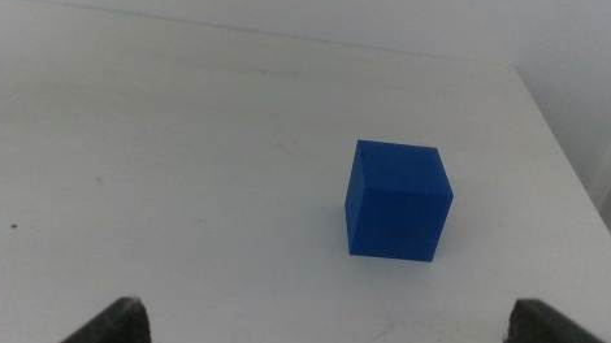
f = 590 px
depth to the blue cube at (399, 199)	332 mm
depth of pixel (82, 0)	611 mm
distance camera to pixel (27, 30)	547 mm
depth at pixel (43, 264)	320 mm
distance from camera to pixel (64, 138)	417 mm
pixel (505, 104) z-depth	567 mm
foreground pick, pixel (125, 330) vs pixel (1, 14)	pixel (125, 330)
